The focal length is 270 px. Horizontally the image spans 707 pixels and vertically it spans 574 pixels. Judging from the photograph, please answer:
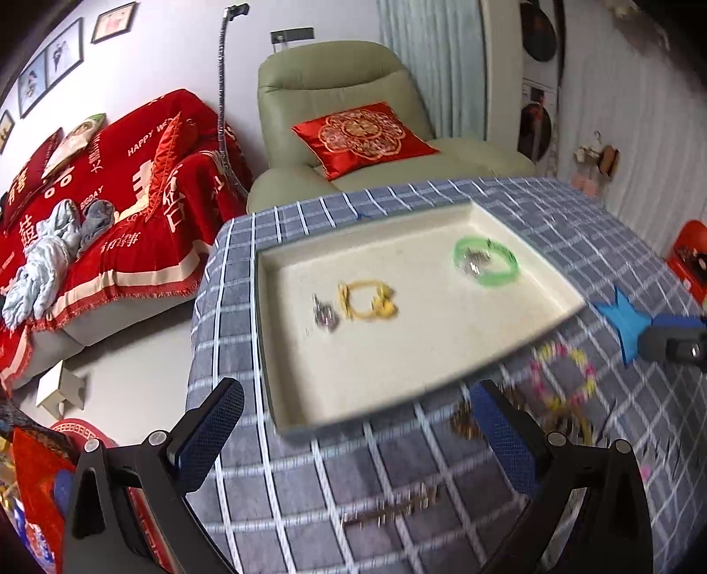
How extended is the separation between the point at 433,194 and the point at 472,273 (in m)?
0.212

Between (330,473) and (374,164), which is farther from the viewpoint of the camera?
(374,164)

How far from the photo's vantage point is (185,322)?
1.014m

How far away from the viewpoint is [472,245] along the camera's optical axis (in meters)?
0.290

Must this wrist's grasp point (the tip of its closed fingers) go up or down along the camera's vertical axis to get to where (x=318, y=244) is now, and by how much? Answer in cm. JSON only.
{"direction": "up", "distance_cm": 10.1}

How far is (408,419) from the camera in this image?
0.179 meters

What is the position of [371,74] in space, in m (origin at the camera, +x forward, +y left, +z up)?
(0.948, -0.069, 1.065)

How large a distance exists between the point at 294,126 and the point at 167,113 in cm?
71.5

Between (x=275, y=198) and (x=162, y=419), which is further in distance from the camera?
(x=162, y=419)

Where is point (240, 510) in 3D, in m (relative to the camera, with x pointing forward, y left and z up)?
(0.137, 0.081, -0.146)

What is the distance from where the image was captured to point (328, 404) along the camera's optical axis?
19.2cm

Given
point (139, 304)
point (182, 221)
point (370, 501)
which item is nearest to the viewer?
point (370, 501)

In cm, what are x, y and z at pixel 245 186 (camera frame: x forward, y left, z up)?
(121.7, 56.2, 58.5)

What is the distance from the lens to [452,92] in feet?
3.072

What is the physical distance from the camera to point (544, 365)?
19.1 cm

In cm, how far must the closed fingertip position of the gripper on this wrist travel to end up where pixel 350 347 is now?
9.4

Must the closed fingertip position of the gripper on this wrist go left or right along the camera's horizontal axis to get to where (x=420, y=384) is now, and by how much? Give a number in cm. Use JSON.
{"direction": "right", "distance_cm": 4.8}

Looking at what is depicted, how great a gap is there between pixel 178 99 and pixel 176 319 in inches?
43.87

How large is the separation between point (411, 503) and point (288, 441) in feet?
0.318

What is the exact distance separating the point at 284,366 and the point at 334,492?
109mm

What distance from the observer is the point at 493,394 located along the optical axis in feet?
0.296

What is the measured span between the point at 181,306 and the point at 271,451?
1.175 meters

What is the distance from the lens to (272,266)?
0.303m

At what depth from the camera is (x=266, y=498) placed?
14.5 centimetres

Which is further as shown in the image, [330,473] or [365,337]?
[365,337]

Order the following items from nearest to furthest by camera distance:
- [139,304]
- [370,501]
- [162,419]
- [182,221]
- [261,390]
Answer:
[370,501]
[261,390]
[182,221]
[162,419]
[139,304]

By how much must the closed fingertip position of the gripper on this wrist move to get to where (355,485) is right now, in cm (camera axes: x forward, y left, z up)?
(2.0, 0.0, -8.6)
